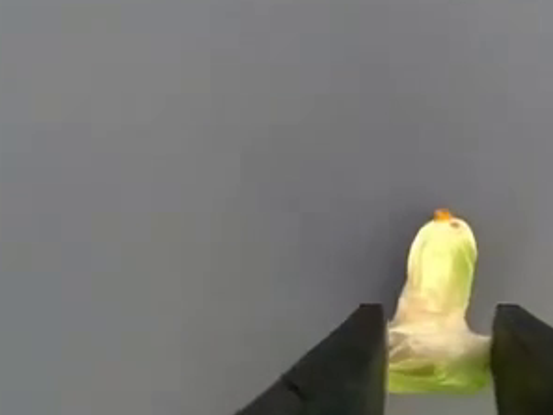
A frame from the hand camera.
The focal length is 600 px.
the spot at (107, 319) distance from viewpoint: 162 millimeters.
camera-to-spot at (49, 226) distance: 155 millimeters.
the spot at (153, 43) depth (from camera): 143 millimeters.
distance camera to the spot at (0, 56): 143 millimeters.
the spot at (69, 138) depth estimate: 149 millimeters.
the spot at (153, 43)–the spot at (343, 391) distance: 98 millimeters.
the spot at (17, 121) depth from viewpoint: 147 millimeters.
